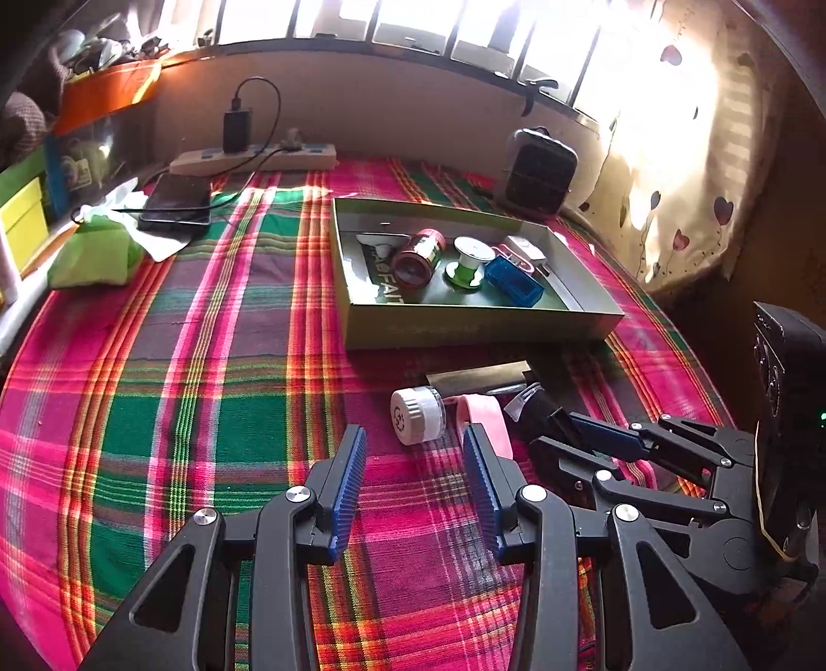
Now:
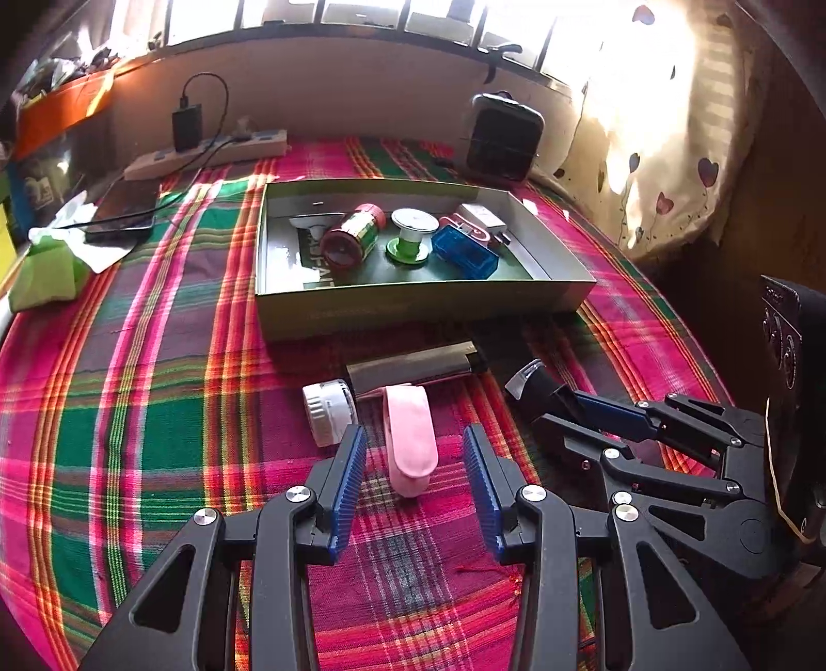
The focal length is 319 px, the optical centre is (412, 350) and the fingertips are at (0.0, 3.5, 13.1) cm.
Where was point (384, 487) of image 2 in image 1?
[459, 482]
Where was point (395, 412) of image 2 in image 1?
[473, 416]
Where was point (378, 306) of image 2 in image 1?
[446, 325]
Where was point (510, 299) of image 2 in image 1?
[550, 326]
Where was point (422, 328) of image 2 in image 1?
[480, 347]
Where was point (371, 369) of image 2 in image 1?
[447, 379]
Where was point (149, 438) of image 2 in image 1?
[225, 432]
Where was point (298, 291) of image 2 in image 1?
[383, 305]
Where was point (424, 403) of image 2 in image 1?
[497, 410]
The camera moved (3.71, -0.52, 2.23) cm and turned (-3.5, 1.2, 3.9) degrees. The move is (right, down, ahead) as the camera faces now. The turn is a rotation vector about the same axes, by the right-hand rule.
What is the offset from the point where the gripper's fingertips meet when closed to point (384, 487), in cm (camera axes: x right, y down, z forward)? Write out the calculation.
Same point in image 1: (459, 482)
Lens distortion: too large to triangulate
Estimated depth ≈ 13.1 cm
Right of the camera ≈ -1.2 cm
Down from the camera ≈ 6.0 cm
Offset = (right, down, depth) − fingertips = (-1.2, 6.0, 13.1) − (0.0, 3.5, 13.1) = (-1.2, 2.5, 0.0) cm
If I closed now, would that point be between the fingertips? no
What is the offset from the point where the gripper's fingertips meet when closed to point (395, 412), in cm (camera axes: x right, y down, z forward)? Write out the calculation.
Same point in image 1: (473, 416)
Lens distortion: small
Corrected for the turn = (473, 416) rotated by (3.5, -1.2, -3.9) degrees = (469, 392)
Parallax in x = 469 − 395 = 74 px
Pixels from centre = 469 − 412 = 57 px
Depth = (focal length × move right − pixels from centre × move ahead) ÷ parallax = (319 × 3.71 − 57 × 2.23) ÷ 74 = (1183.49 − 127.11) ÷ 74 = 1056.38 ÷ 74 = 14.3 cm
Right of the camera = (x − centre x) × depth ÷ focal length = (395 − 412) × 14.3 ÷ 319 = -0.8 cm
Down from the camera = (y − centre y) × depth ÷ focal length = (412 − 350) × 14.3 ÷ 319 = 2.8 cm
Offset = (right, down, depth) − fingertips = (-0.8, 2.8, 14.3) − (0.0, 3.5, 13.1) = (-0.8, -0.7, 1.2) cm
If I closed now, would that point be between the fingertips? maybe
